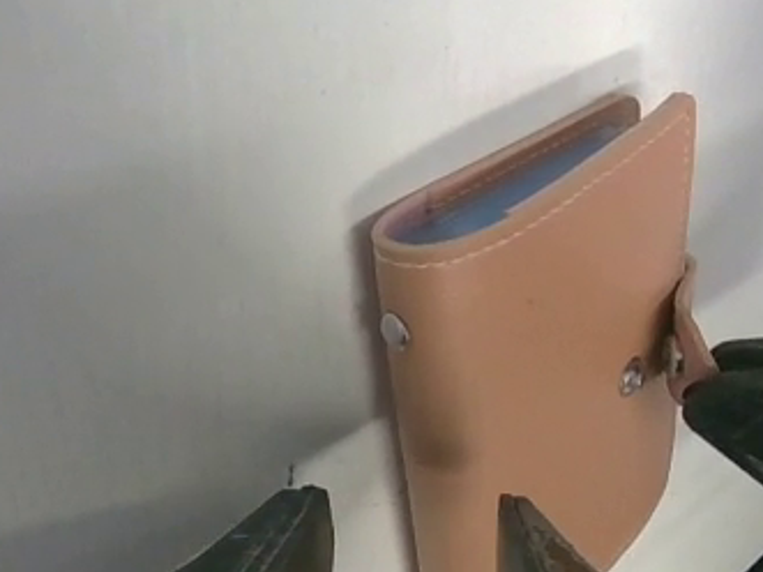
Please report the distance between the fingertips and the wallet at x=542, y=337. Roughly is fine.
approx. 0.04 m

